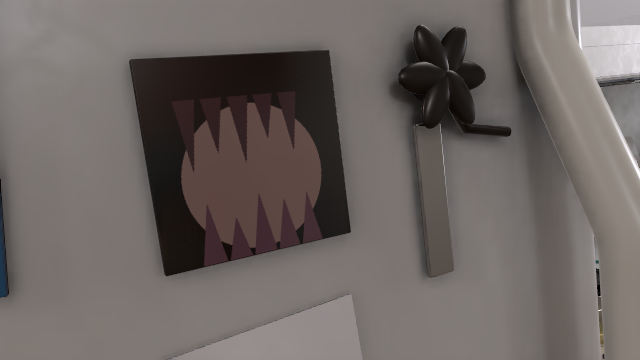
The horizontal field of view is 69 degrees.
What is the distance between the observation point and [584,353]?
286 mm

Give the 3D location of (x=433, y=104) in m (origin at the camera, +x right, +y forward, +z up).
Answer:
(0.051, 0.209, 0.034)

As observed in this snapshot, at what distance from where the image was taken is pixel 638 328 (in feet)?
0.693

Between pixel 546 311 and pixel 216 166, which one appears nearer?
pixel 216 166

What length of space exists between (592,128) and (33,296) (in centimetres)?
24.1

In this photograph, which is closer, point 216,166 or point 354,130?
point 216,166

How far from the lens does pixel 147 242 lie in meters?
0.174

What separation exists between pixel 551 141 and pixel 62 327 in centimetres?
25.3

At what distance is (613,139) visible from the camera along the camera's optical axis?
0.217m

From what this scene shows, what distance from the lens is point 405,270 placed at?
0.225 metres

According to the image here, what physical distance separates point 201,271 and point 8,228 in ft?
0.218

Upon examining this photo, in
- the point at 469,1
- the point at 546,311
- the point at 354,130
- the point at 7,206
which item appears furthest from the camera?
the point at 546,311

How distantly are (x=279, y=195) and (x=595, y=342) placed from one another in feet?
0.757

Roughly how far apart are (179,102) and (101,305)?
0.079 metres

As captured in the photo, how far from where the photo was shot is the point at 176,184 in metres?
0.174

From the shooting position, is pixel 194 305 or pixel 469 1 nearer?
pixel 194 305

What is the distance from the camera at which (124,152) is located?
169mm

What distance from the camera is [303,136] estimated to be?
0.195m

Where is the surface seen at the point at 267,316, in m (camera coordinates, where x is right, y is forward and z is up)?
(-0.022, 0.196, -0.057)

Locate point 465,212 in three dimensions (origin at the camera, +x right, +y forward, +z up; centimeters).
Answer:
(7.4, 23.9, -1.7)

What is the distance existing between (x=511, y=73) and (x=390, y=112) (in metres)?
0.080

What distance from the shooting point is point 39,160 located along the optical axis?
15.8cm

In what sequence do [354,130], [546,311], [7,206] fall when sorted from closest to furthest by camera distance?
[7,206] < [354,130] < [546,311]
